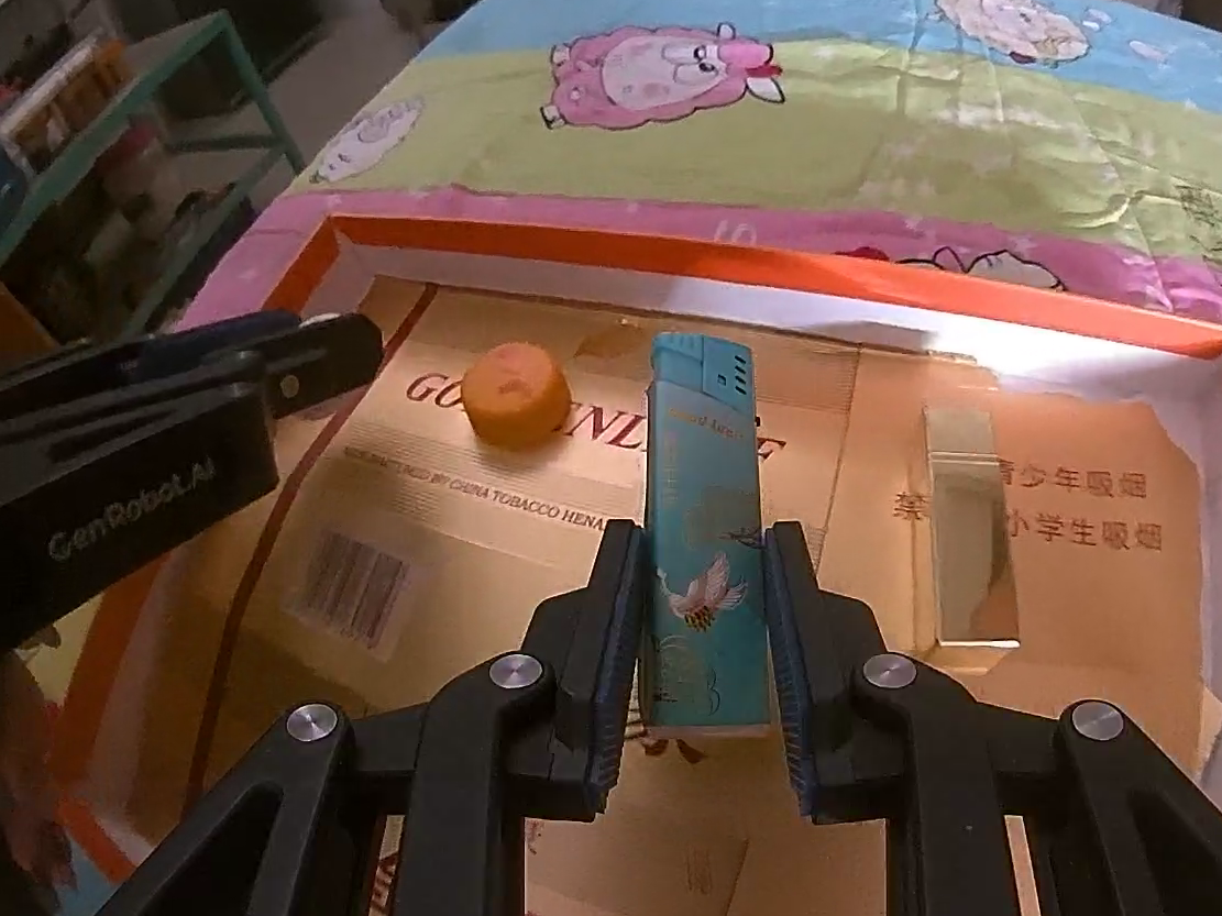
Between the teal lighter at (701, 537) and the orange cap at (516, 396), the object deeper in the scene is the orange cap.
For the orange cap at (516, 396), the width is 3 centimeters.
